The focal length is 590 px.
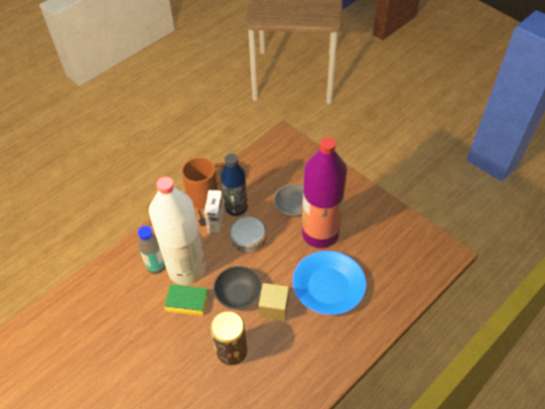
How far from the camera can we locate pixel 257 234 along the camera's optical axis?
1.362m

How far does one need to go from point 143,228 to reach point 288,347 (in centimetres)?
39.7

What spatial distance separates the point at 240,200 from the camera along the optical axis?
1.393m

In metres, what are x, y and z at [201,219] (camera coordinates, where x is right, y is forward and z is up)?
(-0.175, 1.430, -0.038)

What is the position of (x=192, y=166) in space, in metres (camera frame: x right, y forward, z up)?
(-0.198, 1.433, 0.093)

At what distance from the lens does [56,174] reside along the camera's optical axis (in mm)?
2763

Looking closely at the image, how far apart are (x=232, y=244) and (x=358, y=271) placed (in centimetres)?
29.8

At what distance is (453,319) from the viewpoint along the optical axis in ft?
7.483

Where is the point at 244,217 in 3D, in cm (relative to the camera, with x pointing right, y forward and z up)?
(-6.7, 139.2, -3.2)

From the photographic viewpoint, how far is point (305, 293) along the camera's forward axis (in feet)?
4.250

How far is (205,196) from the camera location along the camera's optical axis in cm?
141.8

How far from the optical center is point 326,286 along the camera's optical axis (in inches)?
51.67

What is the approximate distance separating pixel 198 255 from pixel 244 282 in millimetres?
130

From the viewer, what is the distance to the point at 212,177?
1.392 metres

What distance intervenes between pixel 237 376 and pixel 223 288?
0.204 meters

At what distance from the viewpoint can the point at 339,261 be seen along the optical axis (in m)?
1.340

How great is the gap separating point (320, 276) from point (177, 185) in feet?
4.944
